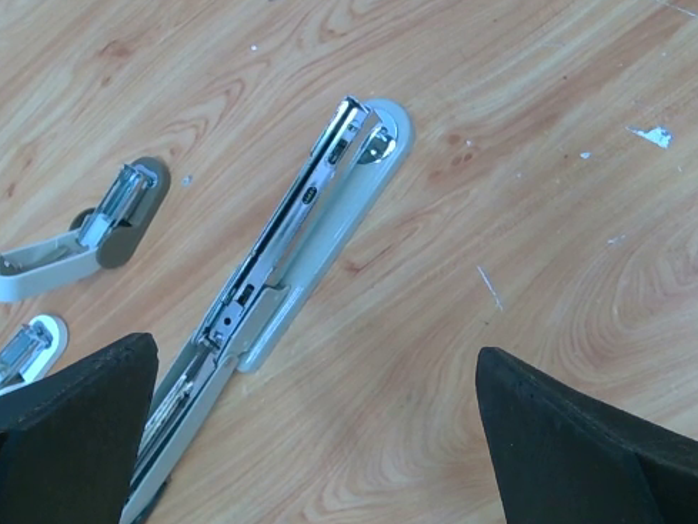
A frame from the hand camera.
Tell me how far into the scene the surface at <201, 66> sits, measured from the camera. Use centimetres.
32.3 cm
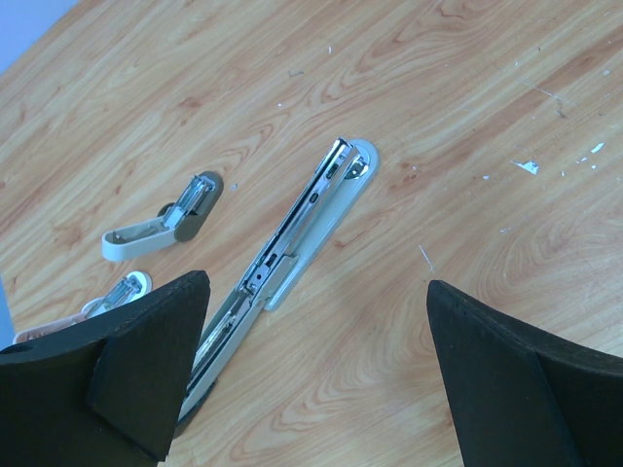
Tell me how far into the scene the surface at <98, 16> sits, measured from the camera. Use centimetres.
44.3 cm
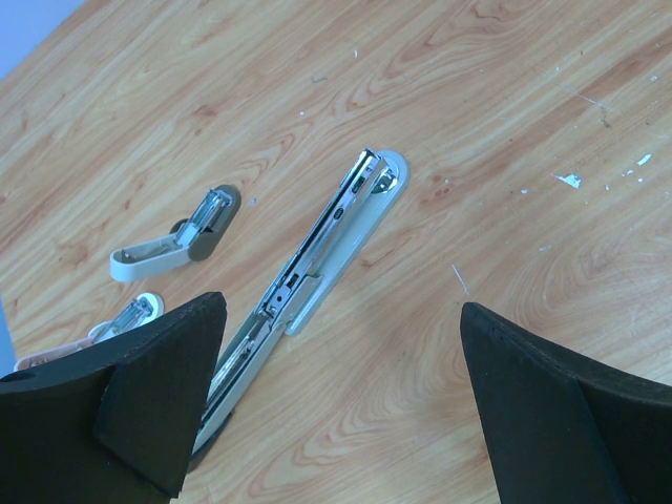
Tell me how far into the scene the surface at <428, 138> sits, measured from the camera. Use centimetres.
29.8 cm
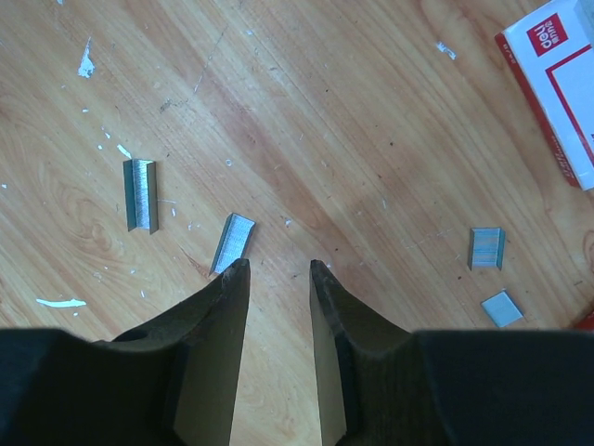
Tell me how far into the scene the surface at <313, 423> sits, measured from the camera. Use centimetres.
21.0 cm
